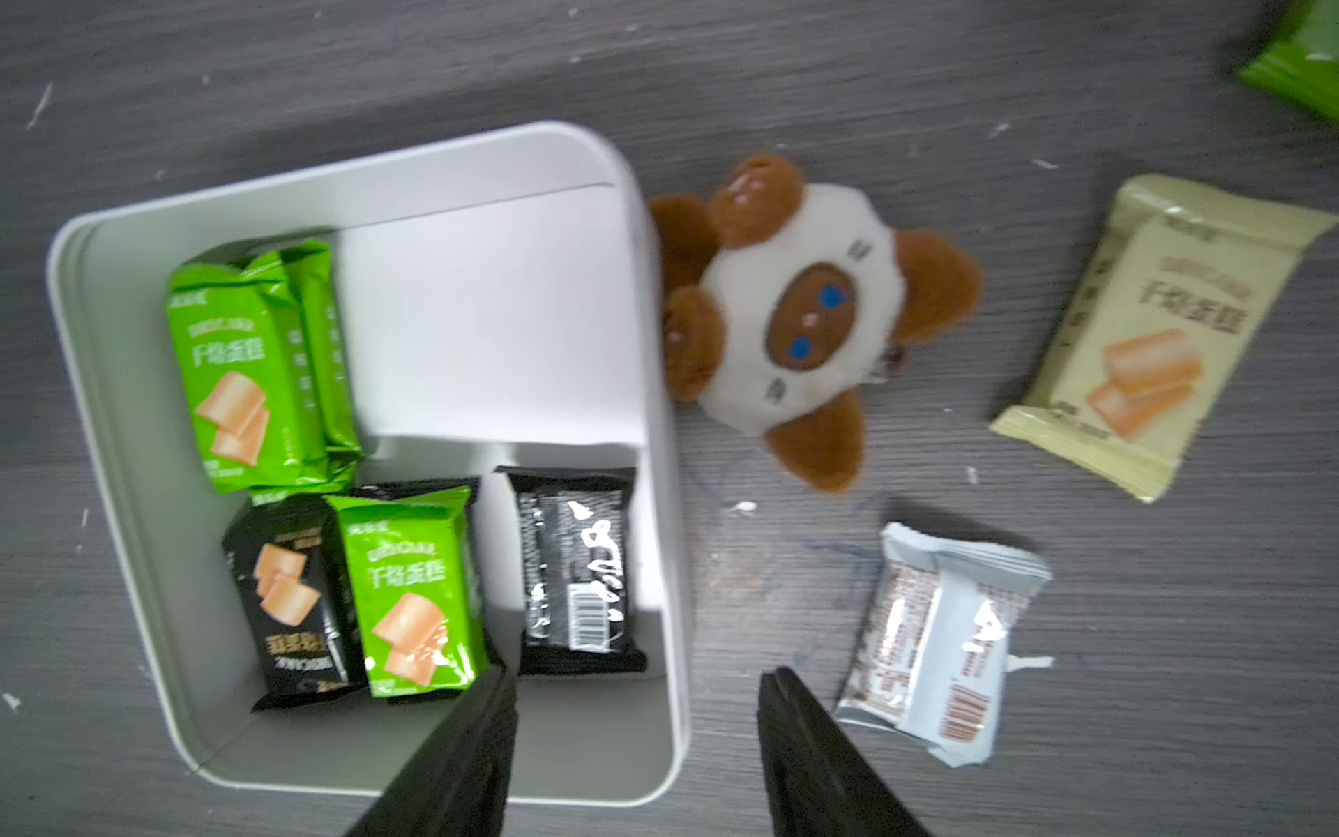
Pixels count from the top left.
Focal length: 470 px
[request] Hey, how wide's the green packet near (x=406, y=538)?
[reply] 43 mm
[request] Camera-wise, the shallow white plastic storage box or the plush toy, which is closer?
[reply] The plush toy is nearer.
